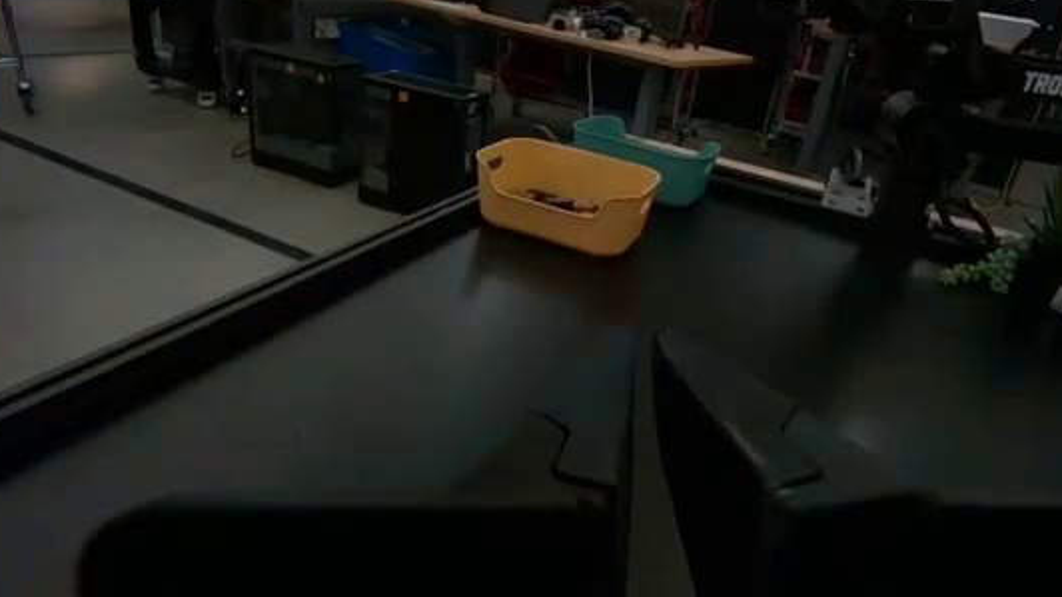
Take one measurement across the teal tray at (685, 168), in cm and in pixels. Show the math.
Actual size: about 14.6 cm
Edge pixels: (575, 144), (708, 178)
Apparent size = sqrt((708 - 575)^2 + (178 - 144)^2) = 137 px
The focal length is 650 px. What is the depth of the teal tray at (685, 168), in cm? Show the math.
Distance from the camera = focal length * actual size / apparent size = 650 * 14.6 / 137 = 69.3 cm
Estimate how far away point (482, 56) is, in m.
3.588
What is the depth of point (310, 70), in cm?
271.6
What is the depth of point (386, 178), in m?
2.697
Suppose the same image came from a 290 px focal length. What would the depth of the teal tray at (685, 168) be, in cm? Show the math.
Distance from the camera = focal length * actual size / apparent size = 290 * 14.6 / 137 = 30.9 cm
